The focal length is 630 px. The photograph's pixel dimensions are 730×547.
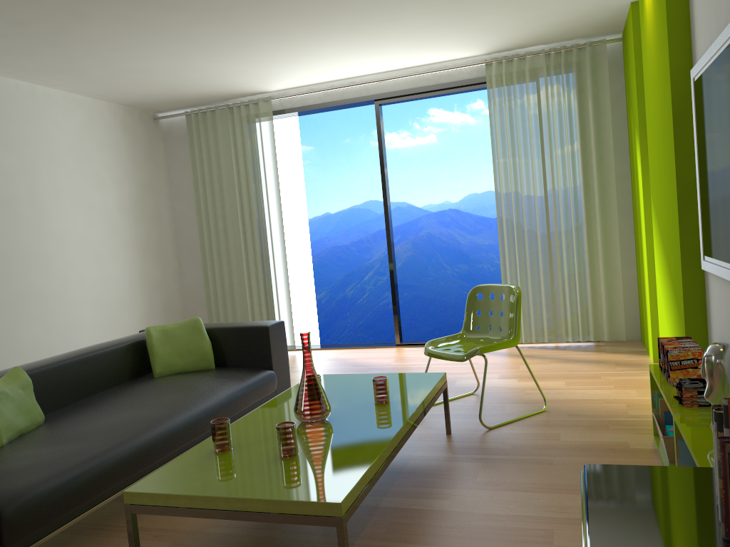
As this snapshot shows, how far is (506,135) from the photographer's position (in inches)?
223

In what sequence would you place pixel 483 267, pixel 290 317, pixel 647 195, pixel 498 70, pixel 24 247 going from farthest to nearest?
pixel 483 267 → pixel 290 317 → pixel 498 70 → pixel 24 247 → pixel 647 195

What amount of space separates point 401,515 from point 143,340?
2.25 m

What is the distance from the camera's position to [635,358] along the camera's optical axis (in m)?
4.90

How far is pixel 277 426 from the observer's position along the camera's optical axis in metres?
2.40

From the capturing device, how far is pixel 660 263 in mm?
3920

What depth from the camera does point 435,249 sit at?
12.3 metres

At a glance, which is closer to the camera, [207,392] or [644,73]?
[207,392]

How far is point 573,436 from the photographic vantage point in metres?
3.30

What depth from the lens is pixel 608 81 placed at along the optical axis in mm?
5310

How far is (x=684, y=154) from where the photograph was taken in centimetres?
310

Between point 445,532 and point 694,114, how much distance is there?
7.12ft

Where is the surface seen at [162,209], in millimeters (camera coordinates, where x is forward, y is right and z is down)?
(6768, -2171, -691)

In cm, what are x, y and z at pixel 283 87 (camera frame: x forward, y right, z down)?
(616, -80, -181)

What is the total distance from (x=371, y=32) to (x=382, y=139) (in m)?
1.57

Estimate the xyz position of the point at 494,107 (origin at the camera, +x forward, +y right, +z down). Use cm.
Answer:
(567, 116, -149)

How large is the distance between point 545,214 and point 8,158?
4.46 m

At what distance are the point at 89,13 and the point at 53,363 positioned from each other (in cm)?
211

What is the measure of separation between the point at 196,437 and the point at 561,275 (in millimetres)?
3657

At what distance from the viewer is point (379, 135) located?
6.17m

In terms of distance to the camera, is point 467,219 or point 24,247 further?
point 467,219

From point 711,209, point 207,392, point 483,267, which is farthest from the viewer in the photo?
point 483,267

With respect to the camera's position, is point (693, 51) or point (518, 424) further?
point (518, 424)
